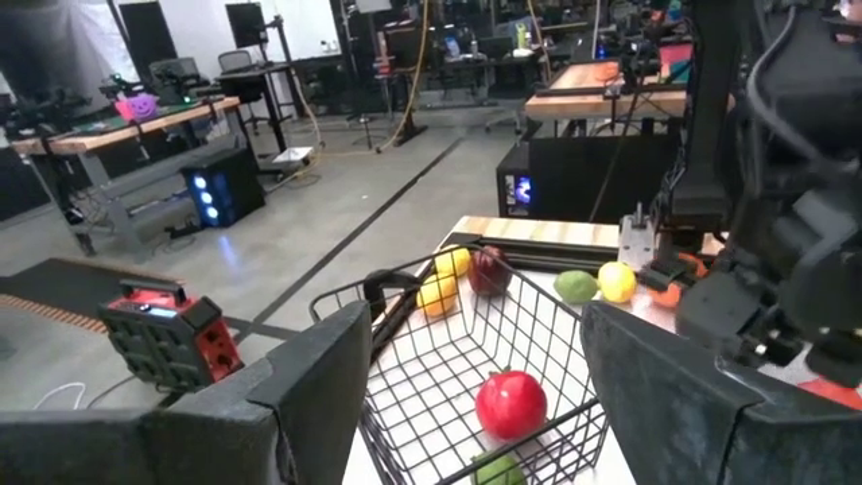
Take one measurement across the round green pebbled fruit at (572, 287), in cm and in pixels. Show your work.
Physical size ≈ 5.7 cm
Endpoints: (555, 287), (597, 287)
Size in pixels = 597 − 555 = 42 px
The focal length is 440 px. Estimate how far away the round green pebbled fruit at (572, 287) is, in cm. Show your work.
Distance from the camera = focal length × physical size / size in pixels = 440 × 5.7 / 42 = 59.7 cm
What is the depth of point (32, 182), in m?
4.09
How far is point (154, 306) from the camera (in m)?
1.66
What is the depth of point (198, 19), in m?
4.40
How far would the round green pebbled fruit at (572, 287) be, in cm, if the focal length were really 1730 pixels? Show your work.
Distance from the camera = focal length × physical size / size in pixels = 1730 × 5.7 / 42 = 234.8 cm
